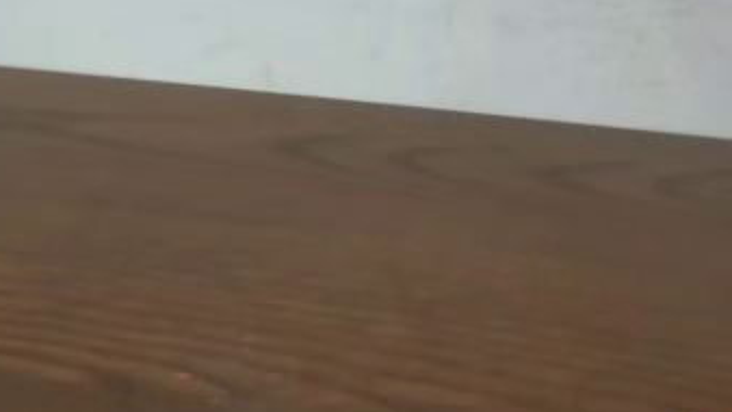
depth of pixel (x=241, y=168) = 19.6 in
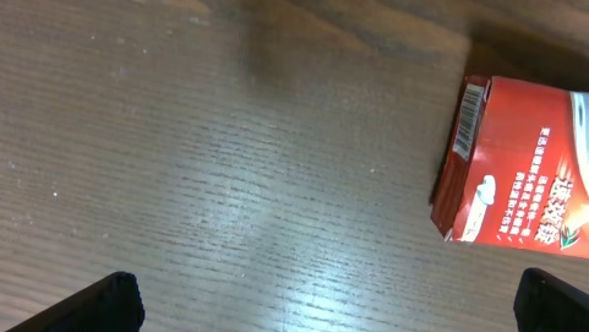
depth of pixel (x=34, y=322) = 2.8 in
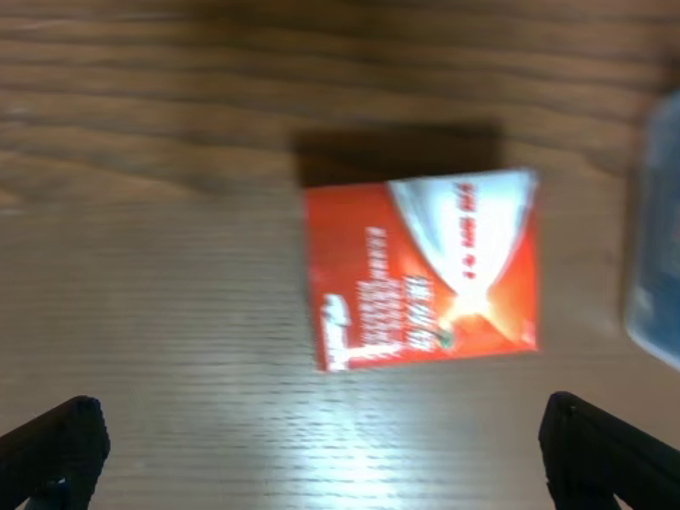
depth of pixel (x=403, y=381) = 8.4 in
